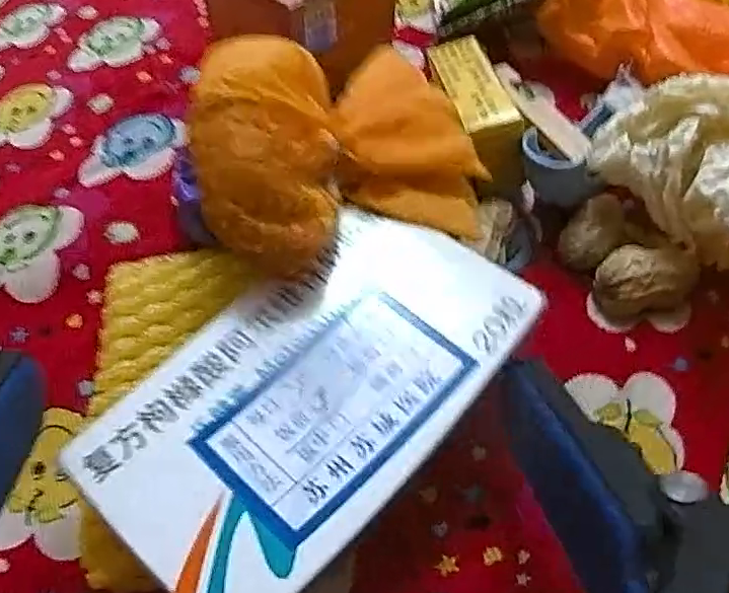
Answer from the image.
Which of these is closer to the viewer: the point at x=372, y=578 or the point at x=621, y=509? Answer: The point at x=621, y=509
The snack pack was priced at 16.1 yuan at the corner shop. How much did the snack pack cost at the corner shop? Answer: The snack pack cost 16.1 yuan.
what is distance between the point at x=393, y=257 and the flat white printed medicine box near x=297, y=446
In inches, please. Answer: About 1.7 inches
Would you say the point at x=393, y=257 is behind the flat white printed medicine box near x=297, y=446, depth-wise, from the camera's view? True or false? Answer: True
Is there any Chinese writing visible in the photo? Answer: Yes, there is.
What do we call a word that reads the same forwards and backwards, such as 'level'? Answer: It is called a palindrome.
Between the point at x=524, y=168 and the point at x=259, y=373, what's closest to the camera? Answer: The point at x=259, y=373
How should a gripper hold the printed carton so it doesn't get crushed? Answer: Gently, by its edges.
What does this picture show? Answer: A white box with Chinese printing lies among an orange bow-shaped item, peanuts and other small things on a red fabric with smiling flowers.
